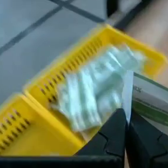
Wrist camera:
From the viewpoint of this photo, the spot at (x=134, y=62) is 9.3 inches away.
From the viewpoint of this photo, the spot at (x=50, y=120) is 8.0 inches away.
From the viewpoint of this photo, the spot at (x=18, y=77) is 55.7 inches away.
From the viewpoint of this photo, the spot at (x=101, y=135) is 2.9 inches away.
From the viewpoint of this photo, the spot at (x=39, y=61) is 57.7 inches away.
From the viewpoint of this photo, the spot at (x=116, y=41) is 10.6 inches away.
